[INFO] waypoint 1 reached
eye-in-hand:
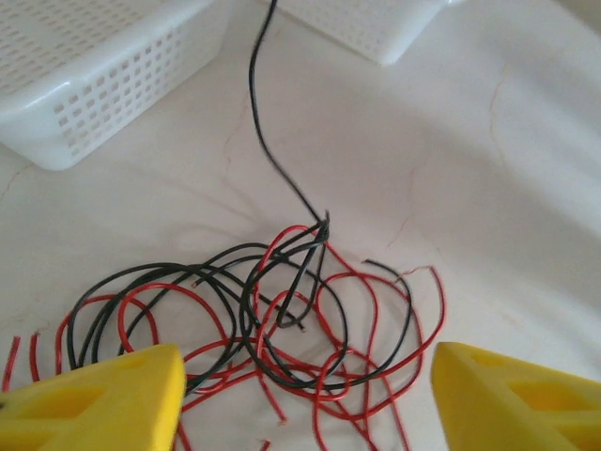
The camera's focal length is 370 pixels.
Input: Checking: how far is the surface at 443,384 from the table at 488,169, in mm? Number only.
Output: 319
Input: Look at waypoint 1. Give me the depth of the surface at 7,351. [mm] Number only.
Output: 220
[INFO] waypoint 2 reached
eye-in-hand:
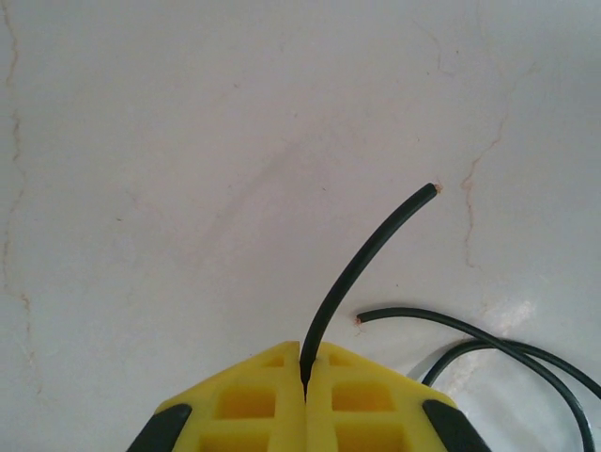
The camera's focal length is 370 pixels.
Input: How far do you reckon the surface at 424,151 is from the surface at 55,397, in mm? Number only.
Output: 157
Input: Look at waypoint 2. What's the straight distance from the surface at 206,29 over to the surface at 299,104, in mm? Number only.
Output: 45
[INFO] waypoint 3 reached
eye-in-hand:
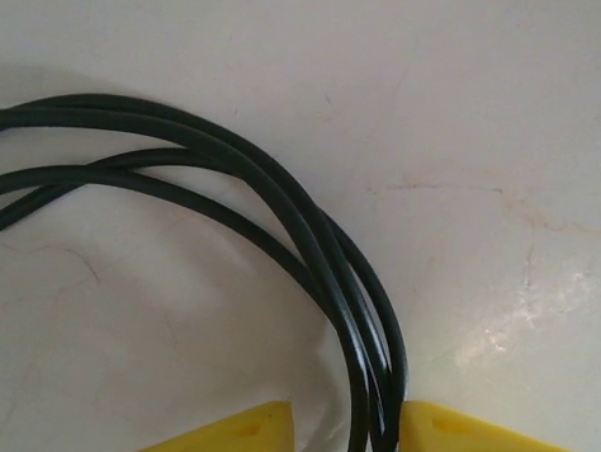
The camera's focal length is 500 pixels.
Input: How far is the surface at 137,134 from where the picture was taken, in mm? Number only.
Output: 94
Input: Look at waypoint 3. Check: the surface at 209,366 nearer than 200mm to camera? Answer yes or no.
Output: yes
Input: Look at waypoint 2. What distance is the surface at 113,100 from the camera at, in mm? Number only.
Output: 134
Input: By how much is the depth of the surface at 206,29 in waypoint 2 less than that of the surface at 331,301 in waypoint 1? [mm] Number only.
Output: 132
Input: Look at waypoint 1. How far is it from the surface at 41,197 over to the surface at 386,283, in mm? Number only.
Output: 265
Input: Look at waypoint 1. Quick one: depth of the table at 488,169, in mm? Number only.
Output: 355
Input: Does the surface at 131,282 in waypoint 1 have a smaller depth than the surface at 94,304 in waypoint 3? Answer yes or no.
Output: no
